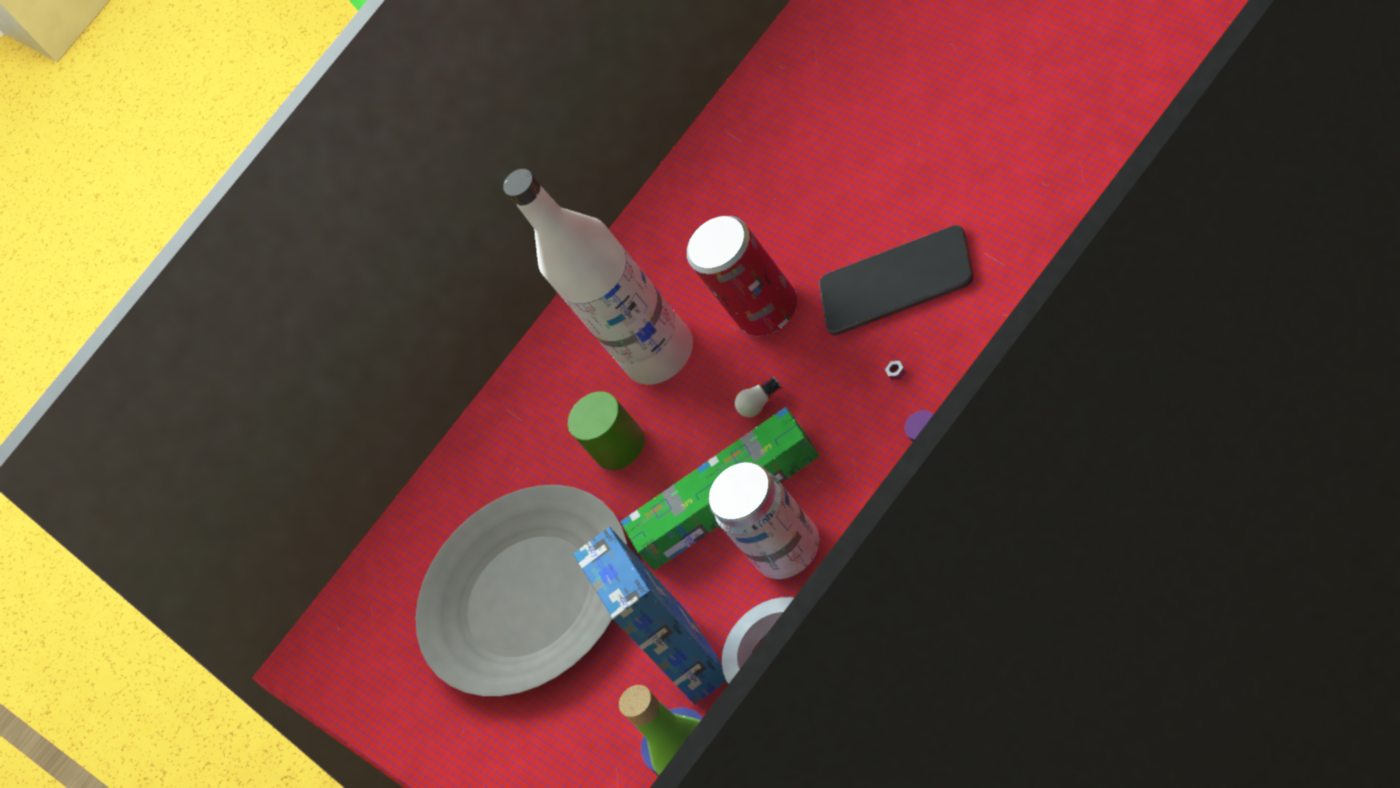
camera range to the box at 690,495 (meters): 3.32
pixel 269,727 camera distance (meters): 4.45
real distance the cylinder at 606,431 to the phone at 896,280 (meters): 0.32
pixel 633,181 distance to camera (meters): 3.88
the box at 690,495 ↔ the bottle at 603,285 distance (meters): 0.22
